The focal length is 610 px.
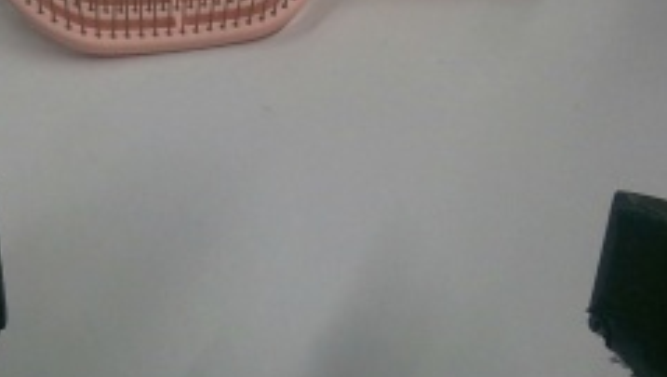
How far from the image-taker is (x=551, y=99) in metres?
0.236

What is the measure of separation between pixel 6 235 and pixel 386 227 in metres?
0.107

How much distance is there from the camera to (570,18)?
27.2cm

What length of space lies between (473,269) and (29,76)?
0.499 ft

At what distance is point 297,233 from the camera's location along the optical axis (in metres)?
0.175

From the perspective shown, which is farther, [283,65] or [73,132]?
[283,65]

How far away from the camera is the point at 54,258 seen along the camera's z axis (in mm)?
152

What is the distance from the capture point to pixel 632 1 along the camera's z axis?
0.952 feet

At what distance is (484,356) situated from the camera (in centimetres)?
16.5

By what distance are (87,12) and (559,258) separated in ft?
0.556

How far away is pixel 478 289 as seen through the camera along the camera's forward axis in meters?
0.178

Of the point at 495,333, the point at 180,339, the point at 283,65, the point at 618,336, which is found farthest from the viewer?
the point at 283,65

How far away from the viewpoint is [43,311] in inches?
5.65

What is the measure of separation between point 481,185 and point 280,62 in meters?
0.080

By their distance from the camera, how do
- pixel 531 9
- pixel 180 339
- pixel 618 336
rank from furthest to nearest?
1. pixel 531 9
2. pixel 180 339
3. pixel 618 336

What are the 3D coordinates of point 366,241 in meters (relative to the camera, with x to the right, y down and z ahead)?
(0.009, 0.015, 0.179)

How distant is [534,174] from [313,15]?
10.1 cm

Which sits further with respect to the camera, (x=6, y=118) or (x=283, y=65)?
(x=283, y=65)

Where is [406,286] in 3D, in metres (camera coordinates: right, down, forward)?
(0.019, 0.027, 0.173)

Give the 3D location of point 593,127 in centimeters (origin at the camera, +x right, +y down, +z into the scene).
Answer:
(9.1, -2.2, 23.1)

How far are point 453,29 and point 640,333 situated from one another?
18.1 cm

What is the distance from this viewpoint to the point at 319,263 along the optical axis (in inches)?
6.72

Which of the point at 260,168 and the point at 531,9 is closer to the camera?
the point at 260,168
